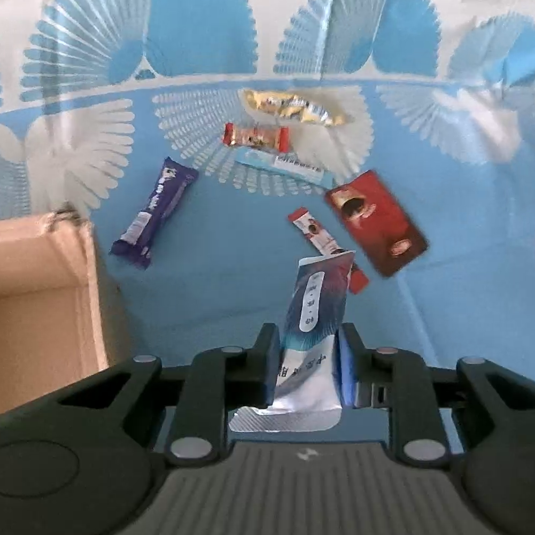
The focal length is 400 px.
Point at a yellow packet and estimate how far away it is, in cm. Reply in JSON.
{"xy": [292, 106], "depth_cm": 45.9}
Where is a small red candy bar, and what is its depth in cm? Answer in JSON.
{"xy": [257, 137], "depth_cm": 43.6}
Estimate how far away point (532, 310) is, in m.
0.43
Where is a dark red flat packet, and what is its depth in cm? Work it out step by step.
Pixel: (374, 221)
Endpoints: (349, 183), (407, 264)
Size in the image = √((407 - 349)² + (264 - 183)²) = 100 px
True size ≈ 11.1 cm
Distance from the camera = focal length · true size / size in the image = 400 · 11.1 / 100 = 44.4 cm
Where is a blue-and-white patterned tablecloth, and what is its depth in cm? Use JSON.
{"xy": [481, 226], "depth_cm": 47.2}
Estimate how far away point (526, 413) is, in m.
0.06
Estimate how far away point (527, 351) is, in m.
0.41
